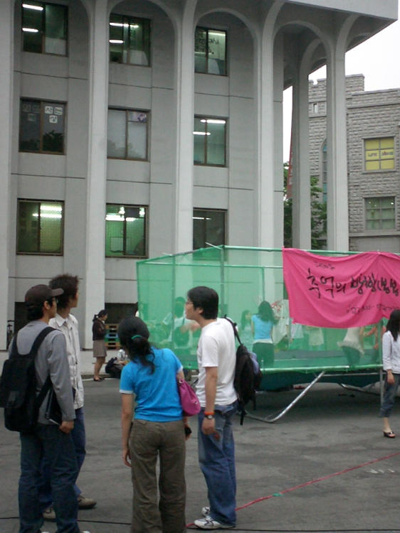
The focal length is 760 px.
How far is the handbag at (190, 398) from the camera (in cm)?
520.0
